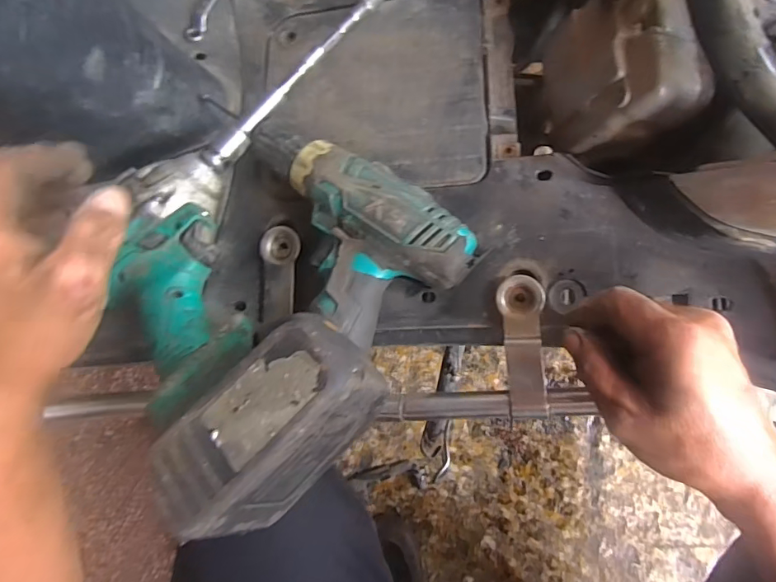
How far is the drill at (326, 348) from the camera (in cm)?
29.6
